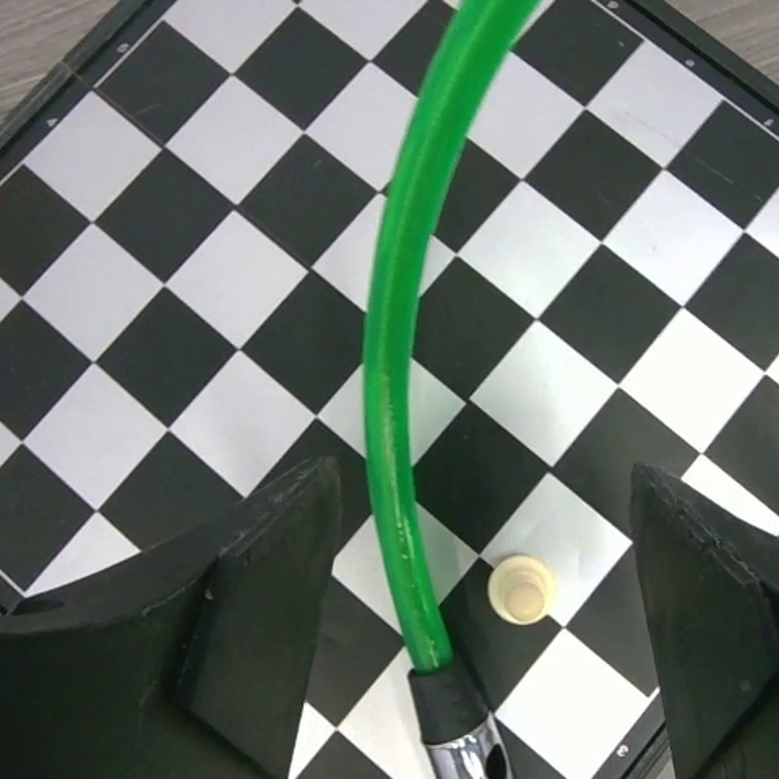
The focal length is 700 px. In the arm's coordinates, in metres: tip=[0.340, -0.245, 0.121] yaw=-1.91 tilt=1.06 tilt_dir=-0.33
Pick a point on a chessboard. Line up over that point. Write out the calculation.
Chessboard: pixel (711, 309)
Spot straight below the gripper: (485, 493)
Error right in the image ≈ 0.077 m
Error up in the image ≈ 0.062 m
Image right, in the arm's axes = (cos(yaw), sin(yaw)) = (cos(-1.91), sin(-1.91)) = (-0.333, -0.943)
Image up, in the arm's axes = (-sin(yaw), cos(yaw)) = (0.943, -0.333)
Move = error right * image right + error up * image up = 0.077 * (-0.333, -0.943) + 0.062 * (0.943, -0.333) = (0.033, -0.093) m
Goal = tip + move = (0.340, -0.245) + (0.033, -0.093) = (0.373, -0.338) m
Distance to move = sqrt(0.033^2 + (-0.093)^2) = 0.099 m
Already lined up (within 0.02 m)? 0.099 >= 0.02, so no
